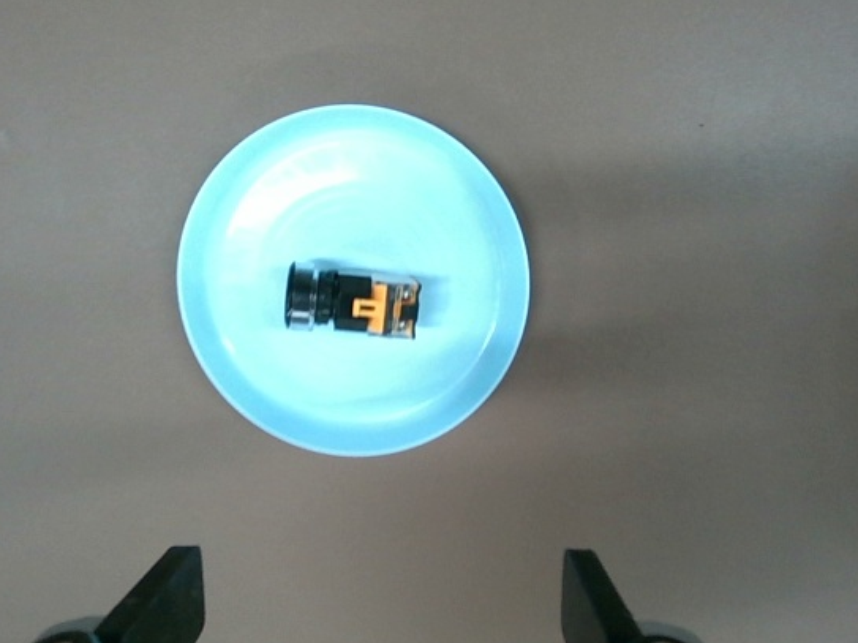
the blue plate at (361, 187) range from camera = 32.1 centimeters
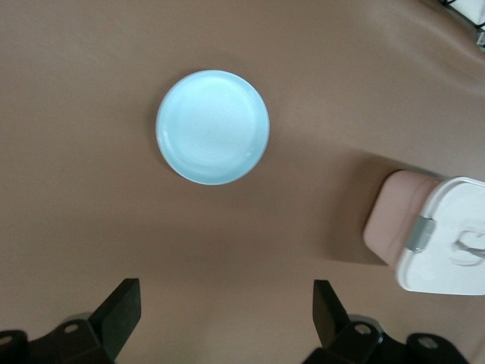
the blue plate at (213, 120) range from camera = 48.9 centimeters
